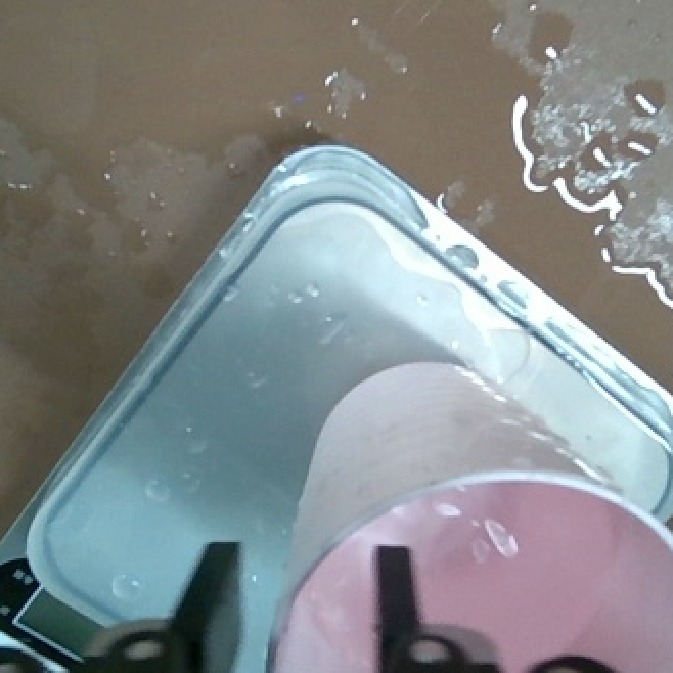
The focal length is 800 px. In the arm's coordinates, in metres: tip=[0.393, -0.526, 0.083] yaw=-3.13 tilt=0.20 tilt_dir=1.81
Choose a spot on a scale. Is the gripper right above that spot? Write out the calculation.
Scale: at (342, 281)
Spot straight below the gripper: (306, 621)
Offset right in the picture ≈ 0.011 m
Offset up in the picture ≈ 0.060 m
Picture right, in the arm's axes = (cos(yaw), sin(yaw)) = (cos(-3.13), sin(-3.13)) = (-1.000, -0.012)
Picture up, in the arm's axes = (-sin(yaw), cos(yaw)) = (0.012, -1.000)
Move = offset right × picture right + offset up × picture up = 0.011 × (-1.000, -0.012) + 0.060 × (0.012, -1.000) = (-0.010, -0.060) m
New position = tip + move = (0.393, -0.526) + (-0.010, -0.060) = (0.383, -0.586) m
Distance to move = √((-0.010)² + (-0.060)²) = 0.061 m
Lined up (within 0.02 m)? 0.061 ≥ 0.02, so no
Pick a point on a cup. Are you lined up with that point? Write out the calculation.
Cup: at (539, 559)
Spot straight below the gripper: (306, 621)
Offset right in the picture ≈ 0.055 m
Offset up in the picture ≈ -0.004 m
Picture right, in the arm's axes = (cos(yaw), sin(yaw)) = (cos(-3.13), sin(-3.13)) = (-1.000, -0.012)
Picture up, in the arm's axes = (-sin(yaw), cos(yaw)) = (0.012, -1.000)
Move = offset right × picture right + offset up × picture up = 0.055 × (-1.000, -0.012) + (-0.004) × (0.012, -1.000) = (-0.055, 0.003) m
New position = tip + move = (0.393, -0.526) + (-0.055, 0.003) = (0.338, -0.523) m
Distance to move = √((-0.055)² + 0.003²) = 0.055 m
Lined up (within 0.02 m)? 0.055 ≥ 0.02, so no
